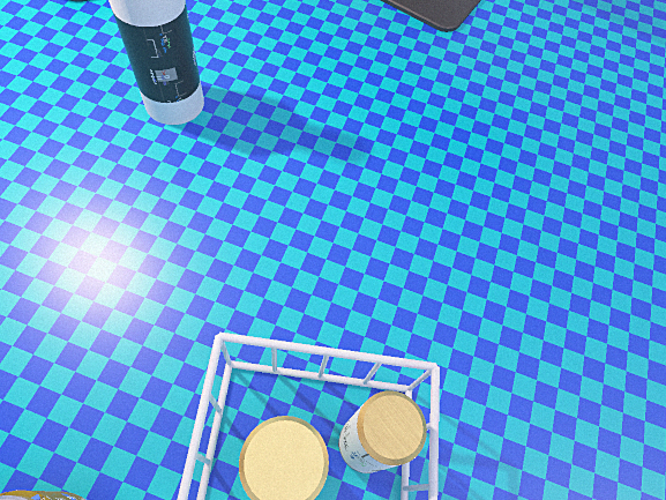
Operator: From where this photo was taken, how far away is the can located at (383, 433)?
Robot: I'd estimate 36.5 centimeters.
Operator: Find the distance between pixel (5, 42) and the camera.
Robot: 67.3 centimeters.
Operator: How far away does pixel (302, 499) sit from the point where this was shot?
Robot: Pixel (302, 499) sits about 35.2 centimeters away.
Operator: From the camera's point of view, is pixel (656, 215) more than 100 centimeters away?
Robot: Nope.
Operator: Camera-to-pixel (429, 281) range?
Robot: 57.4 centimeters, roughly.
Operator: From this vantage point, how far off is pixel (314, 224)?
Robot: It's about 59.2 centimeters away.
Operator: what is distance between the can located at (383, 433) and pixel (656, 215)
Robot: About 51.0 centimeters.
